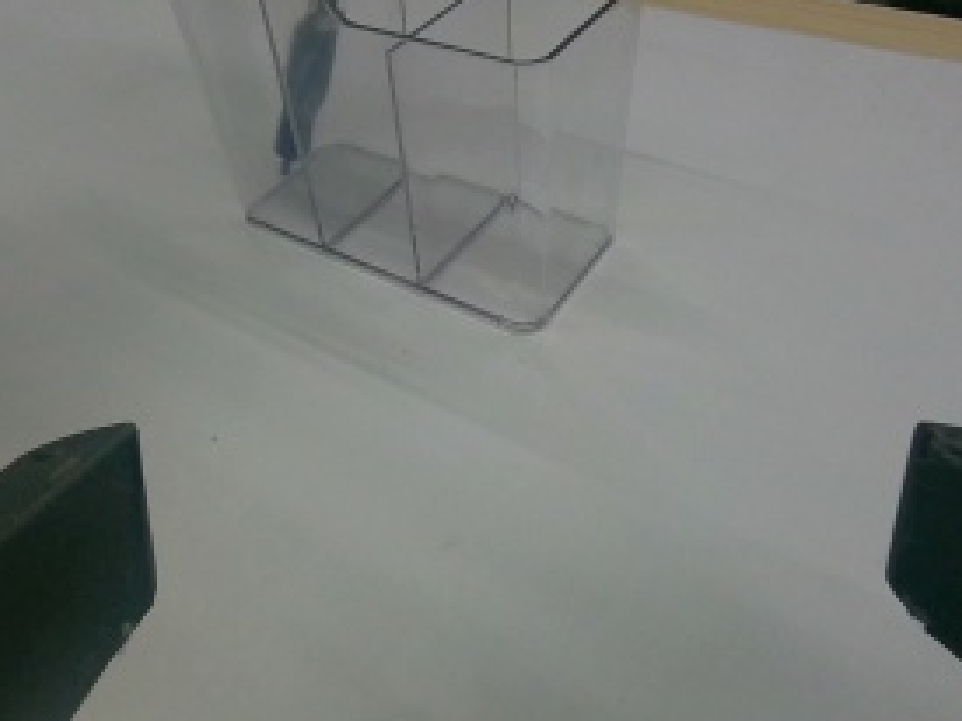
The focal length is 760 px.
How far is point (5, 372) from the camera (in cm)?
24.4
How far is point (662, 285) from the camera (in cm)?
24.6
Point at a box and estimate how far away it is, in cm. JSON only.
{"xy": [498, 141], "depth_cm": 18.9}
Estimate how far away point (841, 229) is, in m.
0.257
